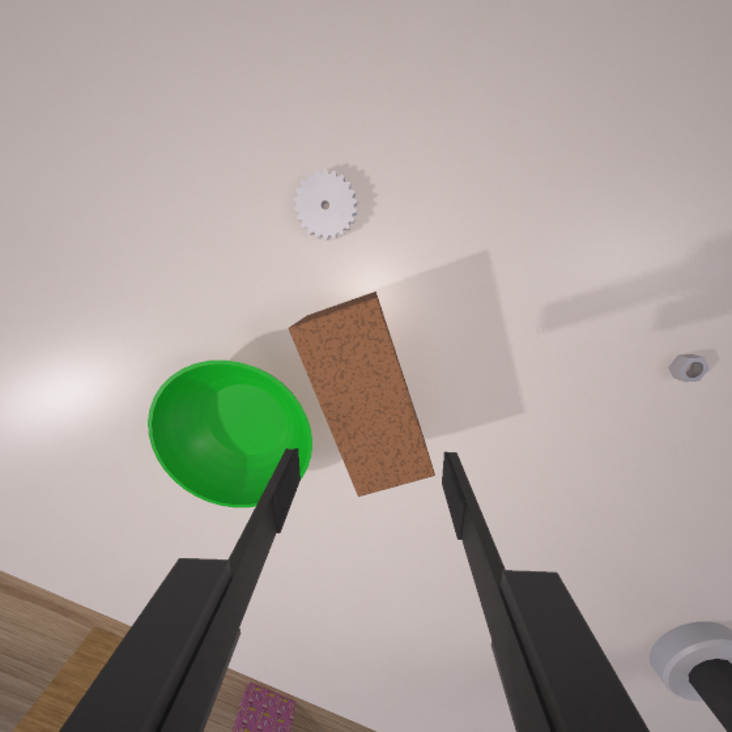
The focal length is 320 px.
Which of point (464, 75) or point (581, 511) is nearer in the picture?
point (464, 75)

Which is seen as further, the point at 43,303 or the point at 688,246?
the point at 43,303

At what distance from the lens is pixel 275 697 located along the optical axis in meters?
1.462

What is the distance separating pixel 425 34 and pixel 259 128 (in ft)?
0.392

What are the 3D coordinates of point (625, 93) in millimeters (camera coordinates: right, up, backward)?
(167, 175, -206)

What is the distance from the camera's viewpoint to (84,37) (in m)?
0.204

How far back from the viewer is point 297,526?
1.014 feet

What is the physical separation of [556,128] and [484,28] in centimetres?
7.5

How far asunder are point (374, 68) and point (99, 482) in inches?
15.94

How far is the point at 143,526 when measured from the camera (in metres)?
0.313

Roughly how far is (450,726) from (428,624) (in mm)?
173

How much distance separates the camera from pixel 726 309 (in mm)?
243

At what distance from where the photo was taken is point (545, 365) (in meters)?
0.258

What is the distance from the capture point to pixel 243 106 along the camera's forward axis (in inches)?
8.36

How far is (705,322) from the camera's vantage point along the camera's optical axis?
0.246 m

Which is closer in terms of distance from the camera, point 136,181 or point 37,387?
point 136,181

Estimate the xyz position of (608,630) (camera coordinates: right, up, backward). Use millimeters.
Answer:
(257, -281, -339)
